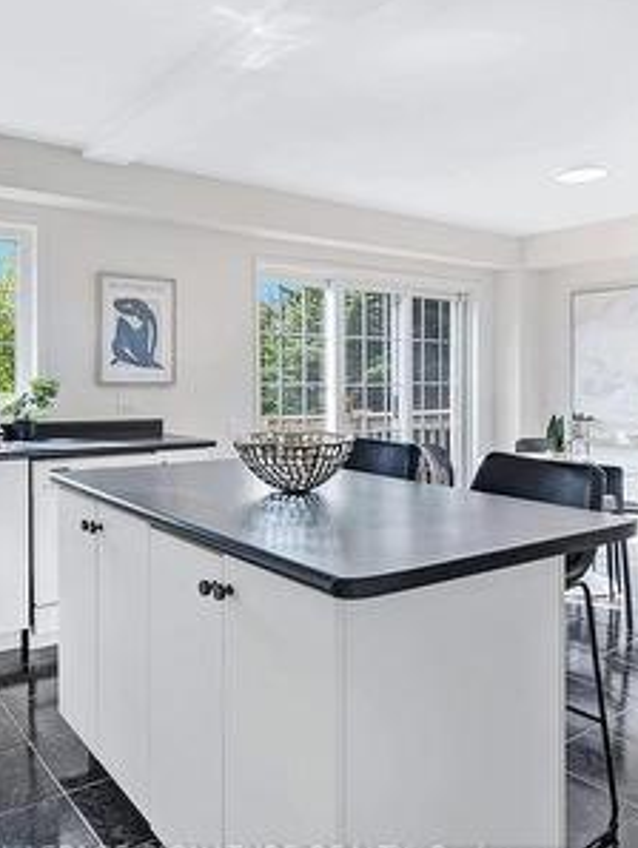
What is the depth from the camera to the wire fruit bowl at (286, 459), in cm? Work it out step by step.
Edge pixels: (233, 447), (351, 447)
Actual size across the view ≈ 30.8 cm
Size in pixels = 351 − 233 = 118 px
Focal length ≈ 740 px
Depth = focal length × actual size / size in pixels = 740 × 30.8 / 118 = 193.2 cm
